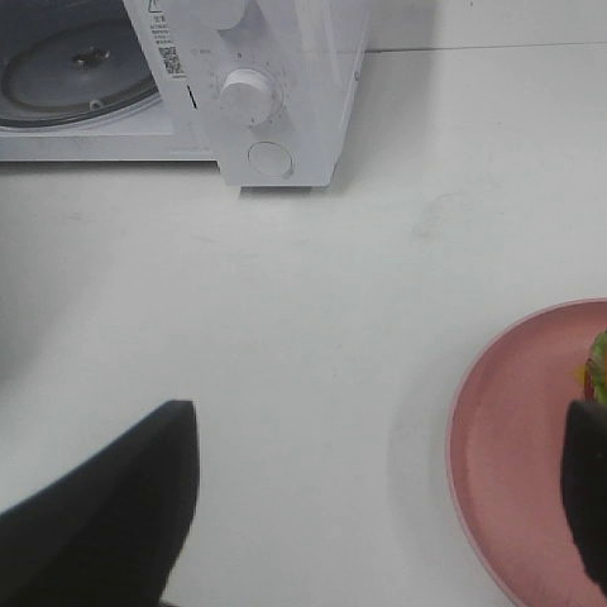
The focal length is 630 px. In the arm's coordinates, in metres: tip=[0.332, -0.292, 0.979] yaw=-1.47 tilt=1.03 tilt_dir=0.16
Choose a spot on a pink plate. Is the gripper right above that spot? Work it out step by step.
Pink plate: pixel (521, 431)
Where the gripper would land: below the image
Error right in the image ≈ 0.066 m
Error up in the image ≈ 0.109 m
Image right, in the arm's axes = (cos(yaw), sin(yaw)) = (cos(-1.47), sin(-1.47)) = (0.101, -0.995)
Image up, in the arm's axes = (-sin(yaw), cos(yaw)) = (0.995, 0.101)
Move = error right · image right + error up · image up = 0.066 · (0.101, -0.995) + 0.109 · (0.995, 0.101) = (0.115, -0.055) m
Goal = tip + move = (0.332, -0.292) + (0.115, -0.055) = (0.447, -0.347) m
Distance to move = √(0.115² + (-0.055)²) = 0.127 m
Lined up (within 0.02 m)? 0.127 ≥ 0.02, so no
